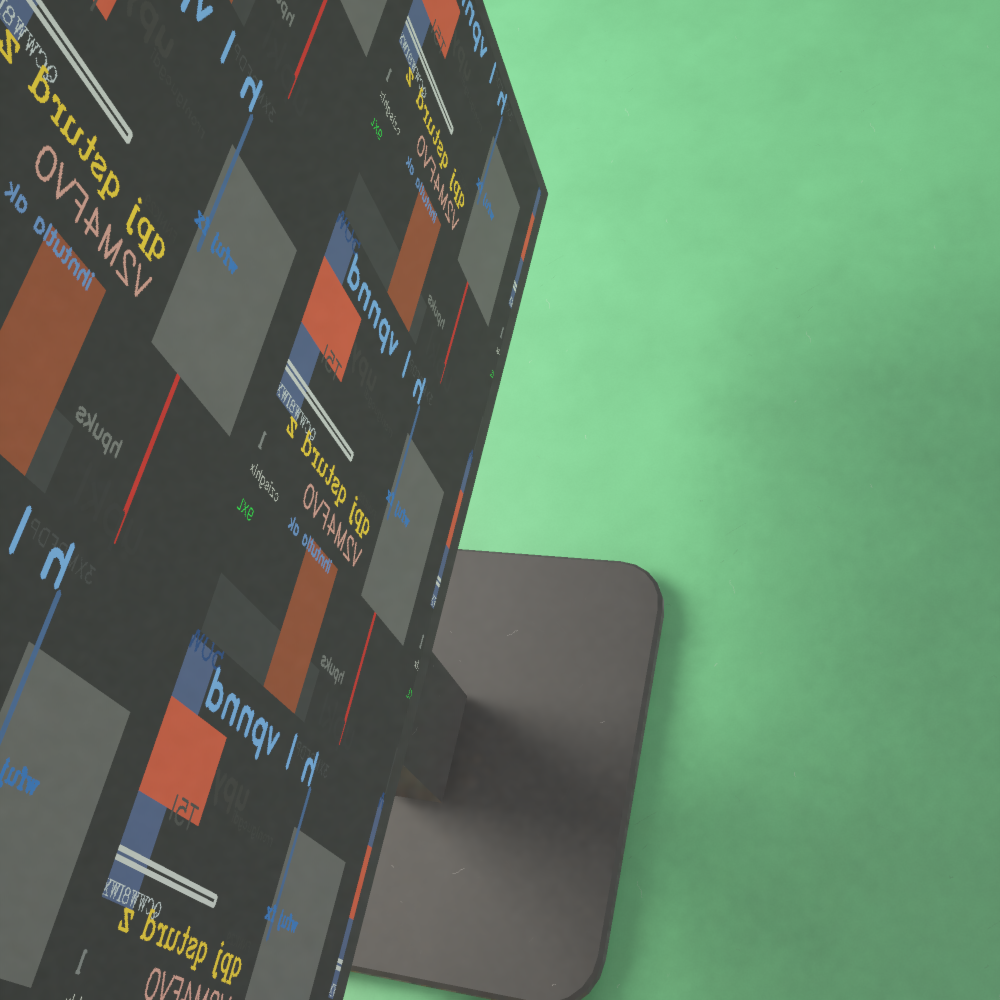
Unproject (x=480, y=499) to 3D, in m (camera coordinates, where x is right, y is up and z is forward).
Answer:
(-0.011, 0.000, 0.712)

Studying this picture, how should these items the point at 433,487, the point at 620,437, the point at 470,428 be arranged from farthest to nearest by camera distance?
the point at 620,437, the point at 470,428, the point at 433,487

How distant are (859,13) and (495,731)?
0.521 metres

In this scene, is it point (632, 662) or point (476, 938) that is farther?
point (632, 662)

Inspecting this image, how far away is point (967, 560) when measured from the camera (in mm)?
619

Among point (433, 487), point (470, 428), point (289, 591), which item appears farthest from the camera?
point (470, 428)

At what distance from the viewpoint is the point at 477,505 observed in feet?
2.330

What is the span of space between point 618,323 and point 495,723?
25.3cm

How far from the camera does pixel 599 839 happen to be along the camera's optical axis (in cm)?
58.9

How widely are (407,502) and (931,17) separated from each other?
508 mm

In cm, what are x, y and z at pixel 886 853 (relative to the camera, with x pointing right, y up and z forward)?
(17.0, -15.5, 56.2)

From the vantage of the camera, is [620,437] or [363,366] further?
[620,437]

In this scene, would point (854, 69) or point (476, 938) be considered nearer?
point (476, 938)

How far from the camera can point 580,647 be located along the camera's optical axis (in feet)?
2.098

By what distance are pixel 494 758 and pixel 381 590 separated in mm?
148

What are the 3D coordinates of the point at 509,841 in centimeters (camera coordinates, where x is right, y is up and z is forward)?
(0.4, -16.0, 60.0)

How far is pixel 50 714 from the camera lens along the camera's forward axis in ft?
1.073

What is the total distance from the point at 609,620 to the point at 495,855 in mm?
128

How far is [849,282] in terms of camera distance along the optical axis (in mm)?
718

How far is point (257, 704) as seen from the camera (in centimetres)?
42.6

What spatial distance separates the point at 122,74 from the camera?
0.340 m

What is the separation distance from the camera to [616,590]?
0.650 metres

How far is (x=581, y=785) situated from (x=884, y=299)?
318 mm
